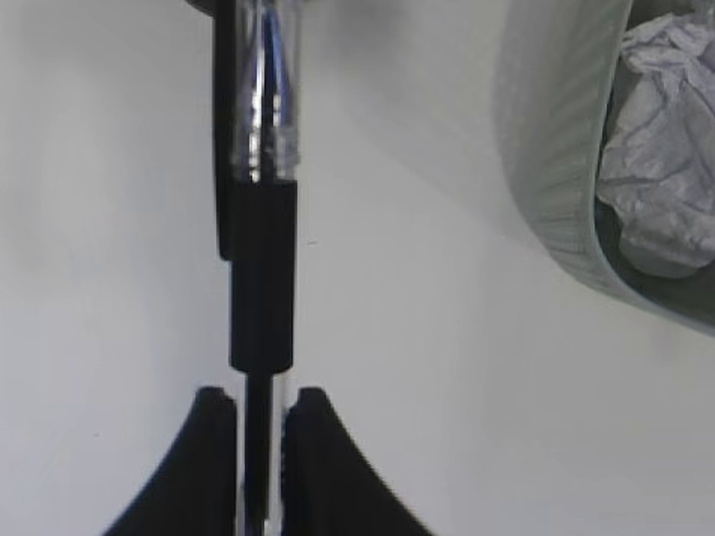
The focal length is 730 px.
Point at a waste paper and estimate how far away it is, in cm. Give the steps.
Pixel: (682, 134)
Endpoints: (668, 14), (668, 277)
Size in pixels = 277 - 14 = 263 px
Real size ≈ 10.4 cm
Depth = focal length × real size / size in pixels = 730 × 10.4 / 263 = 28.9 cm
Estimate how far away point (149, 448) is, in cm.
33.2
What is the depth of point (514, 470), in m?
0.33
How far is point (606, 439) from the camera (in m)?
0.32
